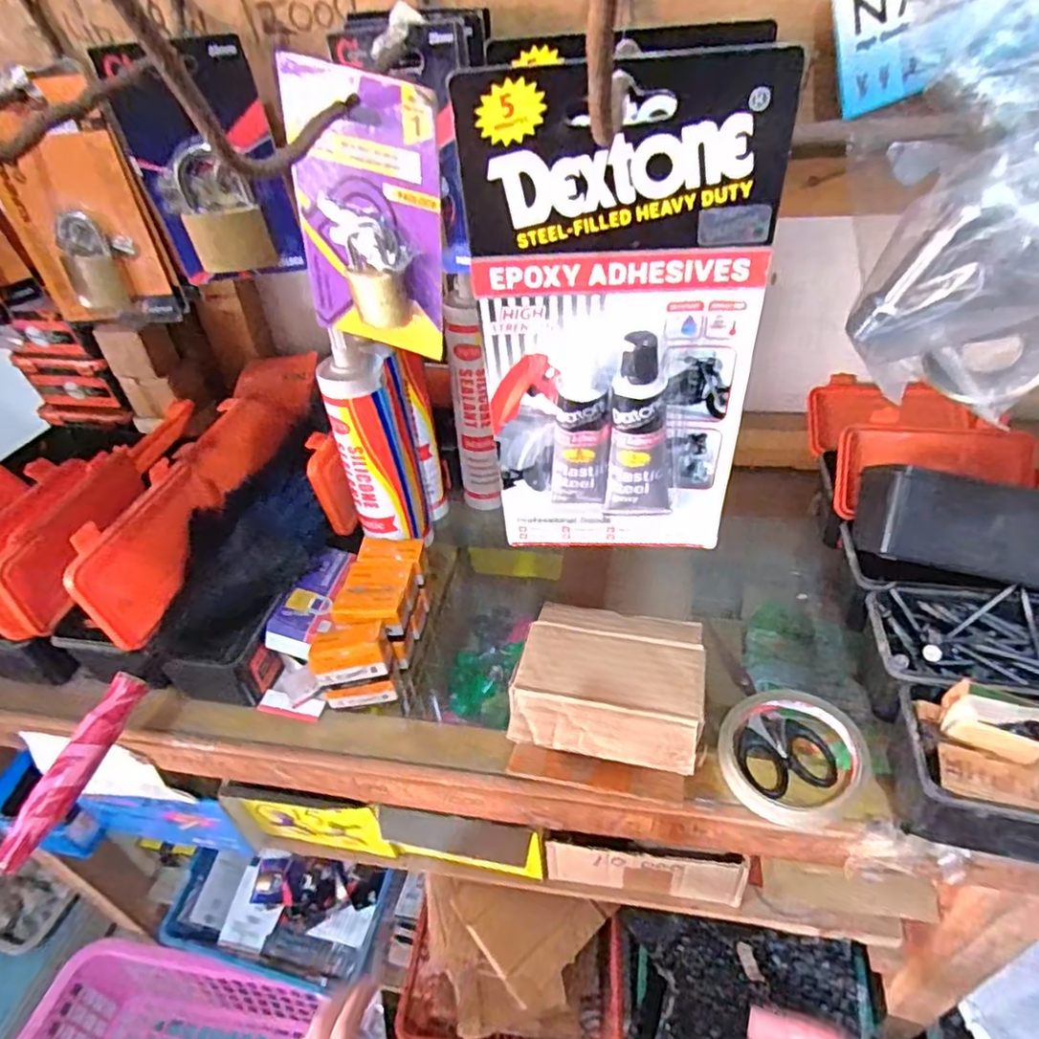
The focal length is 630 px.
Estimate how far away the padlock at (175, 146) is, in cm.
27.9
